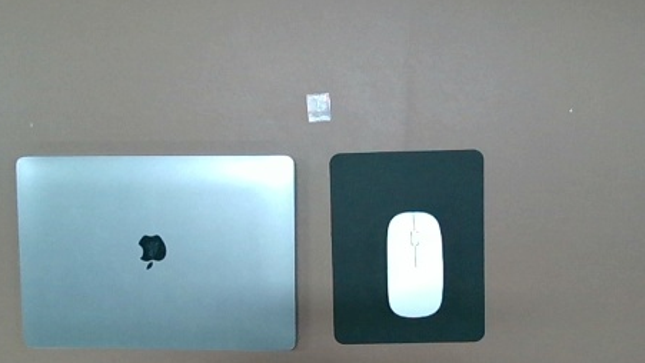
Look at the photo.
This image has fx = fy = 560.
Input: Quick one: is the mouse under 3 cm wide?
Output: No
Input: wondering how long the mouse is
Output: 11.5 cm
